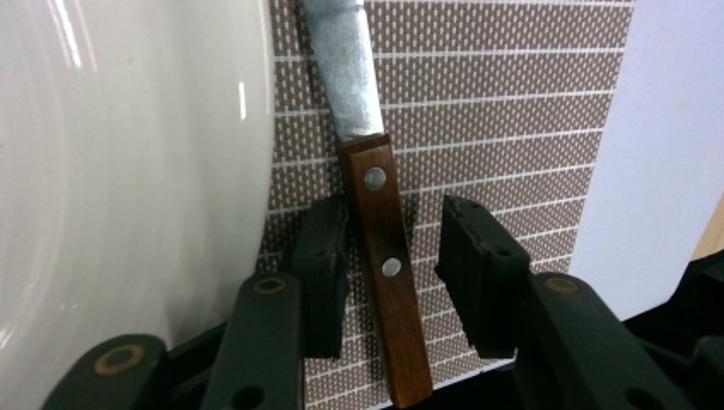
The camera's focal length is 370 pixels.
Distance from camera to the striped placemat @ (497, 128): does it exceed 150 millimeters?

no

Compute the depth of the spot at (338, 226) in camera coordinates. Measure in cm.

7.9 centimeters.

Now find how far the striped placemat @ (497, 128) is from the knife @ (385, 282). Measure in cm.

6.0 centimeters

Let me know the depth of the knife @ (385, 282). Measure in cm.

Looks like 9.1 centimeters.

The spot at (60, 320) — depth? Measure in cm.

8.8 centimeters or so.

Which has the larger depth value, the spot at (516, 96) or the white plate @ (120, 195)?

the spot at (516, 96)

